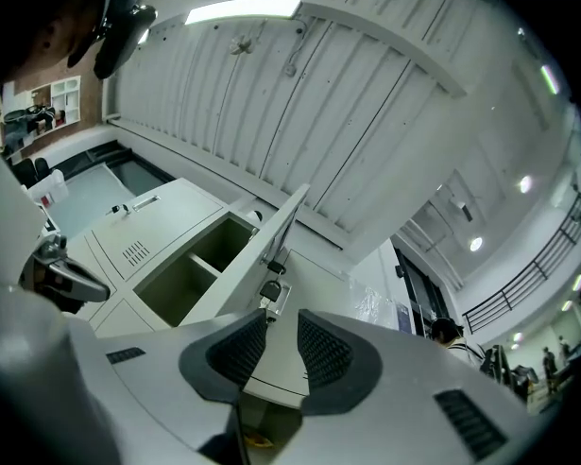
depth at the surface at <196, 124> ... 1366 mm
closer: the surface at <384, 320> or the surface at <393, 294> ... the surface at <384, 320>
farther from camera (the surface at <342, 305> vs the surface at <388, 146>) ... the surface at <388, 146>
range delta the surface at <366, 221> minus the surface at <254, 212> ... 733 mm
